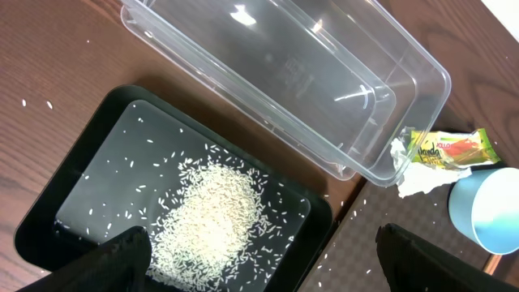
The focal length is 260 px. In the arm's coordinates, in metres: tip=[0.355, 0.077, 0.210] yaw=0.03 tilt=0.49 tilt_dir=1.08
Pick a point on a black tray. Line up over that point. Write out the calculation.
Black tray: pixel (53, 240)
Going straight down, the gripper lands at: (211, 169)
Error right in the image ≈ -0.159 m
Error up in the image ≈ -0.070 m
Image right, in the arm's axes = (cos(yaw), sin(yaw)) = (cos(0.03), sin(0.03)) = (1.000, 0.030)
Image up, in the arm's axes = (-sin(yaw), cos(yaw)) = (-0.030, 1.000)
Move = error right * image right + error up * image up = -0.159 * (1.000, 0.030) + (-0.070) * (-0.030, 1.000) = (-0.157, -0.075) m
Target = tip + move = (0.355, 0.077) + (-0.157, -0.075) = (0.198, 0.002) m
Length of the move = sqrt((-0.157)^2 + (-0.075)^2) = 0.174 m
Already lined up (within 0.02 m)? 0.174 >= 0.02, so no
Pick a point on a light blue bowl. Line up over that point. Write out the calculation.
Light blue bowl: pixel (496, 182)
Going straight down, the gripper lands at: (211, 169)
Error right in the image ≈ 0.405 m
Error up in the image ≈ -0.023 m
Image right, in the arm's axes = (cos(yaw), sin(yaw)) = (cos(0.03), sin(0.03)) = (1.000, 0.030)
Image up, in the arm's axes = (-sin(yaw), cos(yaw)) = (-0.030, 1.000)
Move = error right * image right + error up * image up = 0.405 * (1.000, 0.030) + (-0.023) * (-0.030, 1.000) = (0.406, -0.011) m
Target = tip + move = (0.355, 0.077) + (0.406, -0.011) = (0.761, 0.066) m
Length of the move = sqrt(0.406^2 + (-0.011)^2) = 0.406 m
Already lined up (within 0.02 m)? 0.406 >= 0.02, so no
